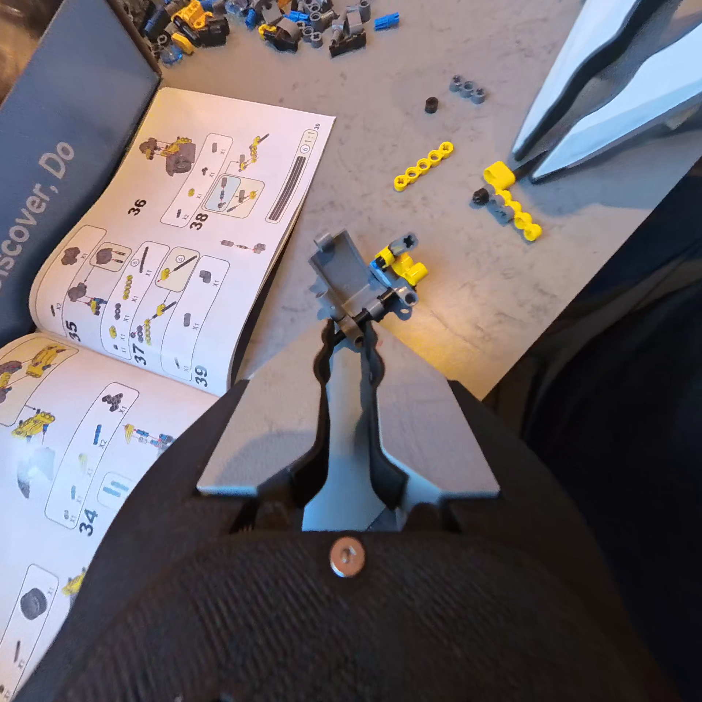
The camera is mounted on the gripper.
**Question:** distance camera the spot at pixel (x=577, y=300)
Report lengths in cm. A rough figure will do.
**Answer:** It's 26 centimeters away.

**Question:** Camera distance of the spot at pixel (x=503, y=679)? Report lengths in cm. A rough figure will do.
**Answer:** It's roughly 4 centimeters from the lens.

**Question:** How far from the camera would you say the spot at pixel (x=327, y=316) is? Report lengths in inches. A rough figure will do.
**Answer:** 6 inches or so.

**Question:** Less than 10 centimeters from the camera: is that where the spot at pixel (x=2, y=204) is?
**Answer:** No

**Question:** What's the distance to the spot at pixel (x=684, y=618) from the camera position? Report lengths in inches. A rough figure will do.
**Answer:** I'd estimate 5 inches.

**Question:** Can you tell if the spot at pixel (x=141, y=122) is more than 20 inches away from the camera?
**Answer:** No

